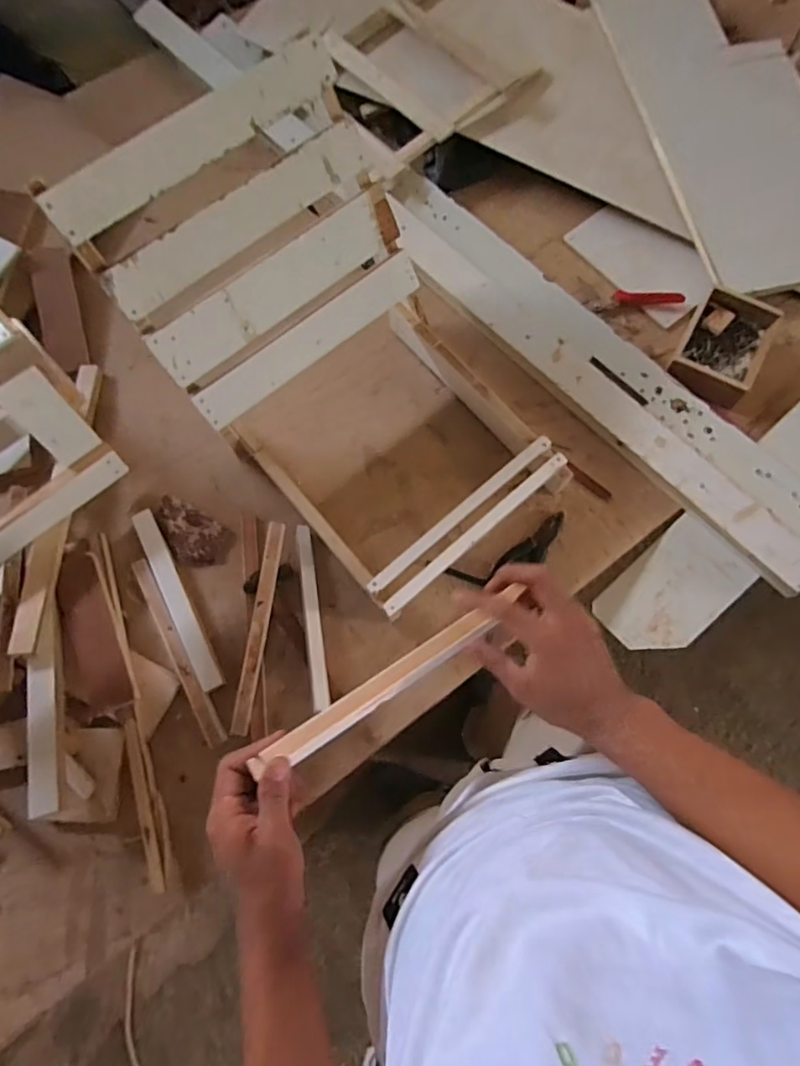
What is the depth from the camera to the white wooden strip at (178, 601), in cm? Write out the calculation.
Edges: (138, 512), (216, 688)
True size across the line of sight ≈ 24.0 cm
Size in the image = √((216 − 138)² + (688 − 512)²) = 193 px
Focal length ≈ 550 px
Depth = focal length × true size ÷ size in the image = 550 × 24.0 ÷ 193 = 68.4 cm
